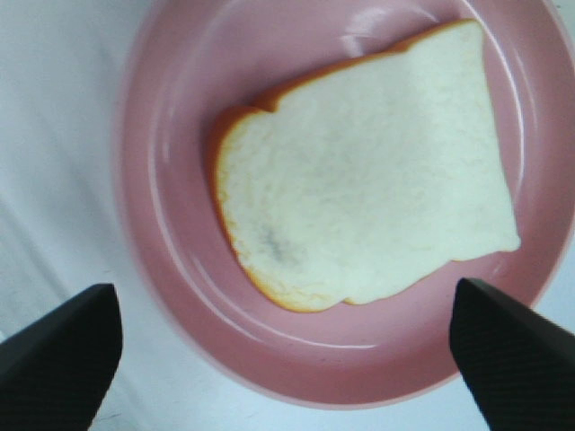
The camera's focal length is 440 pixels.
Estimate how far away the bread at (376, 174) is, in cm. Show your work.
Physical size ≈ 12.6 cm
Edges: (225, 229), (495, 132)
Apparent size = sqrt((495 - 225)^2 + (229 - 132)^2) = 287 px
Distance from the camera = focal length * physical size / apparent size = 440 * 12.6 / 287 = 19.3 cm
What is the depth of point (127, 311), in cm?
19.6
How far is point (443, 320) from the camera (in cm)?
22.7
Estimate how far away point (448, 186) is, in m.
0.194
